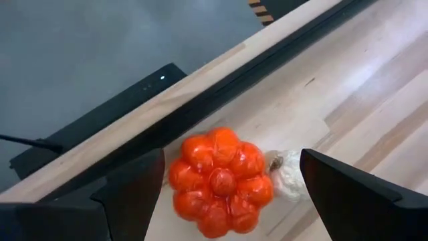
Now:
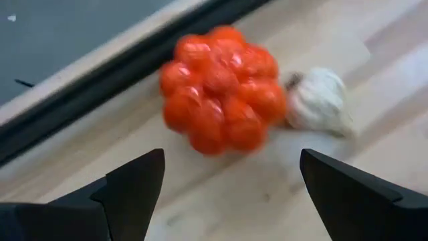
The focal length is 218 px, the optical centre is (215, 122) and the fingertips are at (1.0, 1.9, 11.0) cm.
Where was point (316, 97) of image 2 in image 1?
[293, 179]
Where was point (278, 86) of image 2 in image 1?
[266, 179]
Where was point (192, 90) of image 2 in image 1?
[200, 190]
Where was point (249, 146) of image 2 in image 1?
[247, 229]
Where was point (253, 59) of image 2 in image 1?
[247, 160]
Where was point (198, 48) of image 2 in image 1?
[203, 153]
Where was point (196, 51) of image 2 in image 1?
[202, 156]
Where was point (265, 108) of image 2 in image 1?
[258, 201]
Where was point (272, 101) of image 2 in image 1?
[264, 196]
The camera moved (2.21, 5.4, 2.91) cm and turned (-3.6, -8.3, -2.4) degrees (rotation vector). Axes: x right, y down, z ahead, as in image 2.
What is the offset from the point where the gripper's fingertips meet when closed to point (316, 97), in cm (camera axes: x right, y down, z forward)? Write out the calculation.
In image 1: (293, 179)
Lens distortion: small
Without the rotation = (293, 179) rotated by (3.6, 8.3, 2.4) degrees = (327, 172)
Shift in y = 172 - 97 = 75 px
Pixels from centre = 172 - 122 = 50 px
Depth = (focal length × move down - pixels from centre × move ahead) / shift = (218 × 5.4 - 50 × 2.91) / 75 = (1177.2 - 145.5) / 75 = 1031.7 / 75 = 13.8 cm
Right of the camera = (x - centre x) × depth / focal length = (316 - 215) × 13.8 / 218 = 6.4 cm
Down from the camera = (y - centre y) × depth / focal length = (97 - 122) × 13.8 / 218 = -1.6 cm
From the fingertips = (right, down, depth) - fingertips = (6.4, -1.6, 13.8) - (1.0, 1.9, 11.0) = (5.4, -3.5, 2.8) cm
Between the fingers? no
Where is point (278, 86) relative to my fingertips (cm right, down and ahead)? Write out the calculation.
In image 1: (266, 179)
Lens distortion: small
Without the rotation = (266, 179) rotated by (3.6, 8.3, 2.4) degrees = (297, 170)
Shift in y = 170 - 86 = 84 px
Pixels from centre = 170 - 122 = 48 px
Depth = (focal length × move down - pixels from centre × move ahead) / shift = (218 × 5.4 - 48 × 2.91) / 84 = (1177.2 - 139.68) / 84 = 1037.52 / 84 = 12.4 cm
Right of the camera = (x - centre x) × depth / focal length = (278 - 215) × 12.4 / 218 = 3.6 cm
Down from the camera = (y - centre y) × depth / focal length = (86 - 122) × 12.4 / 218 = -2.0 cm
From the fingertips = (right, down, depth) - fingertips = (3.6, -2.0, 12.4) - (1.0, 1.9, 11.0) = (2.6, -3.9, 1.4) cm
Between the fingers? no
